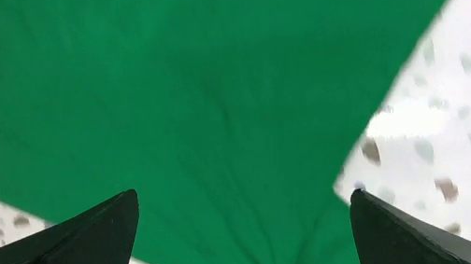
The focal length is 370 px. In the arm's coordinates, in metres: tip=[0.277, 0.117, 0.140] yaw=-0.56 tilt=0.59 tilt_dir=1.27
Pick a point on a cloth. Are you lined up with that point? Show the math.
Cloth: pixel (205, 68)
Where the gripper would land: (275, 127)
Gap right in the picture: about -0.050 m
Gap up in the picture: about 0.043 m
Picture right, in the arm's axes = (cos(yaw), sin(yaw)) = (cos(-0.56), sin(-0.56)) = (0.847, -0.531)
Picture up, in the arm's axes = (-sin(yaw), cos(yaw)) = (0.531, 0.847)
Move = gap right * picture right + gap up * picture up = -0.050 * (0.847, -0.531) + 0.043 * (0.531, 0.847) = (-0.020, 0.063) m
New position = tip + move = (0.277, 0.117) + (-0.020, 0.063) = (0.257, 0.180) m
Length of the move = sqrt((-0.020)^2 + 0.063^2) = 0.066 m
Lined up (within 0.02 m)? 0.066 >= 0.02, so no
